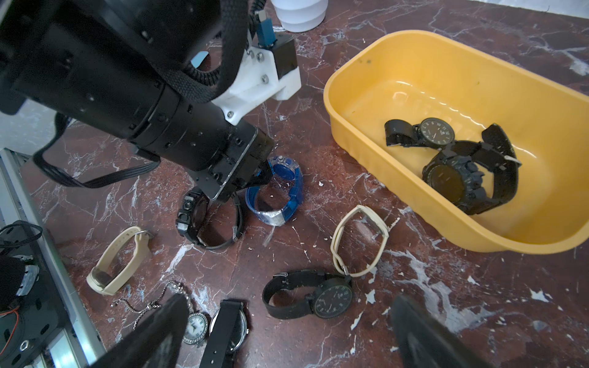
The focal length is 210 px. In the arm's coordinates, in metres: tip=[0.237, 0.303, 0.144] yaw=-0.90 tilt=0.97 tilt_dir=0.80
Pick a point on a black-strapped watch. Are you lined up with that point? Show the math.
Black-strapped watch: pixel (328, 302)
Where the gripper would land if it went straight down: (310, 305)
Gap right in the image ≈ 0.016 m
Gap up in the image ≈ 0.003 m
Image right, in the arm's axes = (cos(yaw), sin(yaw)) = (cos(-0.90), sin(-0.90)) = (0.622, -0.783)
Image up, in the arm's axes = (-sin(yaw), cos(yaw)) = (0.783, 0.622)
Move = gap right * image right + gap up * image up = 0.016 * (0.622, -0.783) + 0.003 * (0.783, 0.622) = (0.012, -0.011) m
Goal = tip + move = (0.237, 0.303) + (0.012, -0.011) = (0.249, 0.292) m
Length of the move = sqrt(0.012^2 + (-0.011)^2) = 0.016 m
Lined up (within 0.02 m)? 0.016 < 0.02, so yes
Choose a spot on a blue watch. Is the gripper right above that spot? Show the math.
Blue watch: pixel (285, 166)
Where the gripper would land if it went straight down: (310, 305)
Gap right in the image ≈ -0.023 m
Gap up in the image ≈ 0.136 m
Image right, in the arm's axes = (cos(yaw), sin(yaw)) = (cos(-0.90), sin(-0.90)) = (0.622, -0.783)
Image up, in the arm's axes = (-sin(yaw), cos(yaw)) = (0.783, 0.622)
Move = gap right * image right + gap up * image up = -0.023 * (0.622, -0.783) + 0.136 * (0.783, 0.622) = (0.092, 0.103) m
Goal = tip + move = (0.237, 0.303) + (0.092, 0.103) = (0.329, 0.406) m
Length of the move = sqrt(0.092^2 + 0.103^2) = 0.138 m
Lined up (within 0.02 m)? 0.138 >= 0.02, so no
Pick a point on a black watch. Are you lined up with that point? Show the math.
Black watch: pixel (432, 133)
Where the gripper would land if it went straight down: (310, 305)
Gap right in the image ≈ 0.154 m
Gap up in the image ≈ 0.171 m
Image right, in the arm's axes = (cos(yaw), sin(yaw)) = (cos(-0.90), sin(-0.90)) = (0.622, -0.783)
Image up, in the arm's axes = (-sin(yaw), cos(yaw)) = (0.783, 0.622)
Move = gap right * image right + gap up * image up = 0.154 * (0.622, -0.783) + 0.171 * (0.783, 0.622) = (0.230, -0.014) m
Goal = tip + move = (0.237, 0.303) + (0.230, -0.014) = (0.467, 0.289) m
Length of the move = sqrt(0.230^2 + (-0.014)^2) = 0.230 m
Lined up (within 0.02 m)? 0.230 >= 0.02, so no
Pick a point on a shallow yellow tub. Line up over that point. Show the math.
Shallow yellow tub: pixel (416, 77)
Where the gripper would land if it went straight down: (310, 305)
Gap right in the image ≈ 0.156 m
Gap up in the image ≈ 0.258 m
Image right, in the arm's axes = (cos(yaw), sin(yaw)) = (cos(-0.90), sin(-0.90)) = (0.622, -0.783)
Image up, in the arm's axes = (-sin(yaw), cos(yaw)) = (0.783, 0.622)
Move = gap right * image right + gap up * image up = 0.156 * (0.622, -0.783) + 0.258 * (0.783, 0.622) = (0.299, 0.038) m
Goal = tip + move = (0.237, 0.303) + (0.299, 0.038) = (0.536, 0.341) m
Length of the move = sqrt(0.299^2 + 0.038^2) = 0.301 m
Lined up to begin with (within 0.02 m)? 0.301 >= 0.02, so no
